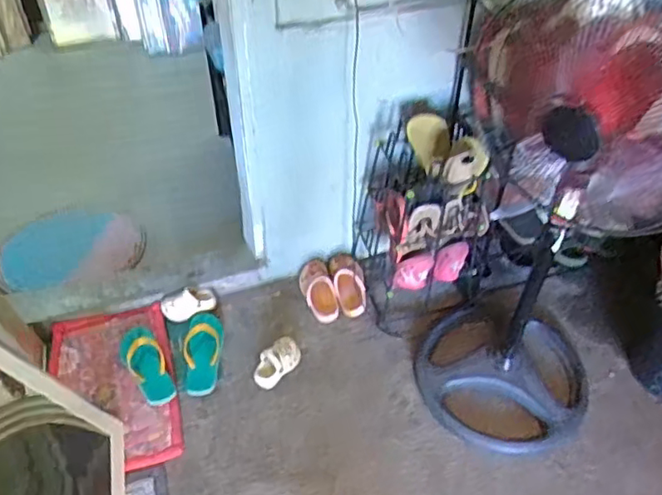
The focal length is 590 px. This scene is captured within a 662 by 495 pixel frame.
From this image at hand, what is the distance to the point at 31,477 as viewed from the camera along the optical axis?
3.945 ft

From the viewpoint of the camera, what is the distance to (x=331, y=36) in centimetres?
148.7

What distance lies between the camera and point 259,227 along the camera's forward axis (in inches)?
73.40

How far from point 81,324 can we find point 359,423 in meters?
0.89

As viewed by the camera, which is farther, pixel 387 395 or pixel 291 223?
pixel 291 223

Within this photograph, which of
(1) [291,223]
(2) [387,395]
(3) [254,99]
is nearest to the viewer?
(3) [254,99]

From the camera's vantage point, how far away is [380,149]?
1.70 m

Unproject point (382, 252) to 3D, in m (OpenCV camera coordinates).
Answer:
(0.167, 0.017, 1.903)

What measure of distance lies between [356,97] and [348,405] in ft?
2.92

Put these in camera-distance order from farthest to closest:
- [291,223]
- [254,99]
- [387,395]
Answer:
1. [291,223]
2. [387,395]
3. [254,99]

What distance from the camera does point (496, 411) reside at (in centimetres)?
163.2

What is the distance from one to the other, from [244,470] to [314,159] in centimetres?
88.5

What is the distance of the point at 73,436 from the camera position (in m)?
1.36

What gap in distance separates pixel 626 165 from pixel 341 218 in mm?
859

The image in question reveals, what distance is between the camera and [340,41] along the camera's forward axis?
4.923 feet

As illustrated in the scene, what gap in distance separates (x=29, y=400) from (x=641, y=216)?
175.4 cm

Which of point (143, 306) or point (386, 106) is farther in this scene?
point (143, 306)

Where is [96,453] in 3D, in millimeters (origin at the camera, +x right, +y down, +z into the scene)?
(-557, 490, 1411)

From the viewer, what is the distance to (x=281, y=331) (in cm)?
187.5

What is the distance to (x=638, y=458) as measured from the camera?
166.3 cm

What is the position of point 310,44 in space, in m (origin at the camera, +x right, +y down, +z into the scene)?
(-0.051, -0.510, 1.489)

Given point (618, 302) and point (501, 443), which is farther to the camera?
point (618, 302)

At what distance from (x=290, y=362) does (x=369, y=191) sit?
561 mm
